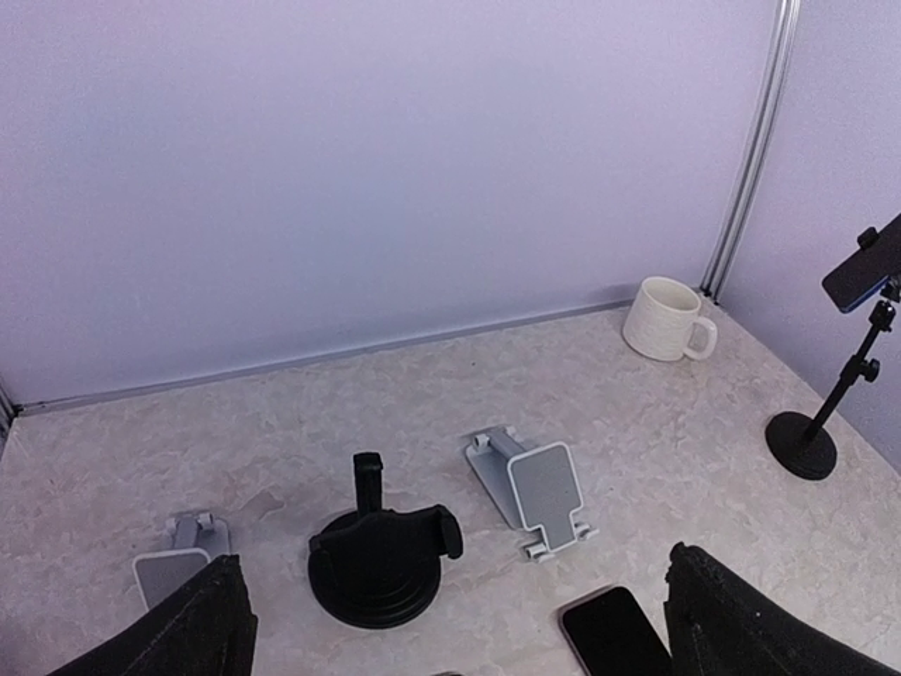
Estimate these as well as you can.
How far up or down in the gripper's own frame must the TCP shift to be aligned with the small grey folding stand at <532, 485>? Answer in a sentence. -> The up/down offset of the small grey folding stand at <532, 485> from the tool axis, in the gripper frame, is 213 millimeters down.
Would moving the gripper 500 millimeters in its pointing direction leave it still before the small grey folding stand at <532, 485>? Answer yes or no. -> No.
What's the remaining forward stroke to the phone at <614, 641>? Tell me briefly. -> 134 millimeters in the pointing direction.
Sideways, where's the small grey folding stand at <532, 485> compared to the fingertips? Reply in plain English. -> 71 millimeters to the right to line up with the small grey folding stand at <532, 485>.
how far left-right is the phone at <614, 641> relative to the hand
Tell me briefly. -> About 132 millimeters to the right.
